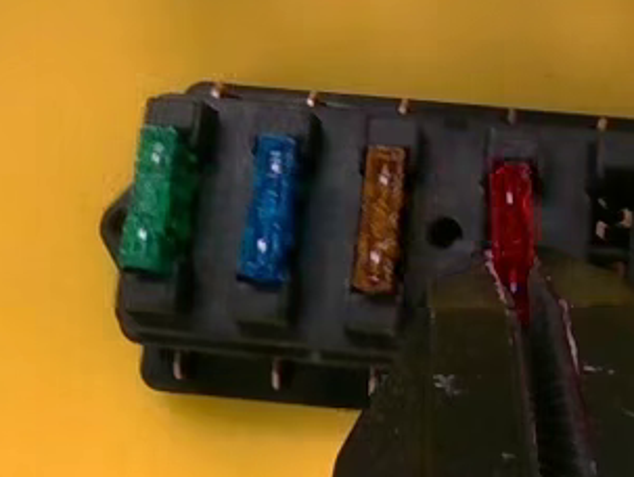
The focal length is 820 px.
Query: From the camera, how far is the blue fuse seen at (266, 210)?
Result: 0.119 m, roughly.
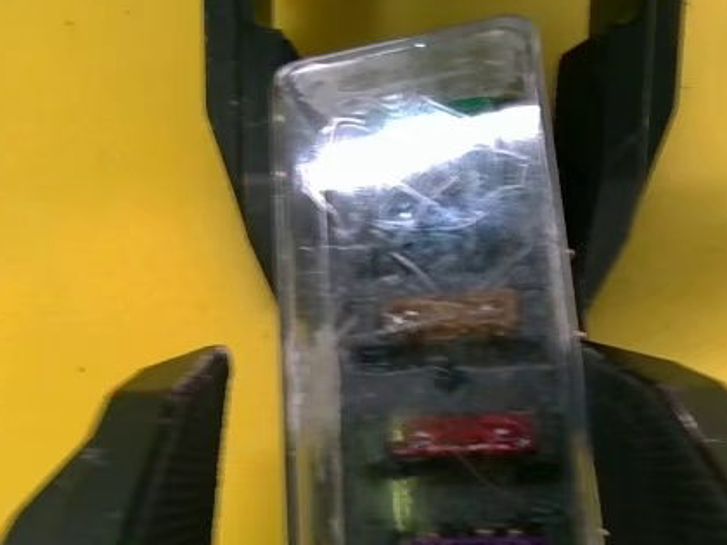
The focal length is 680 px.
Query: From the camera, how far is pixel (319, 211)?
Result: 0.106 m, roughly.
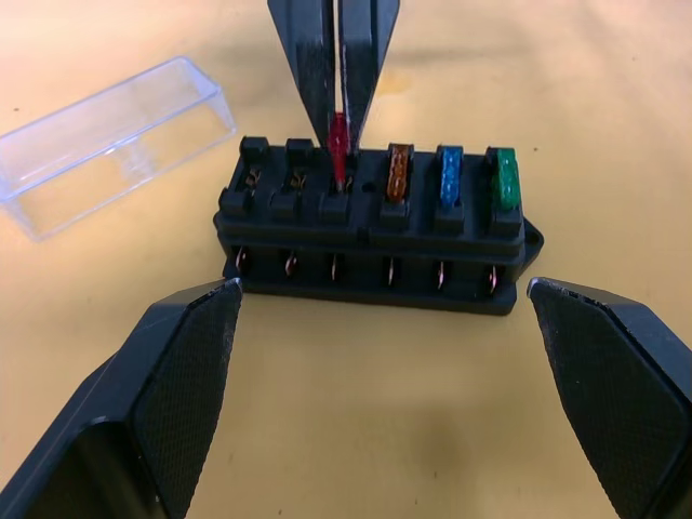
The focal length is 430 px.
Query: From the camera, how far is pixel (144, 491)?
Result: 0.061 m, roughly.
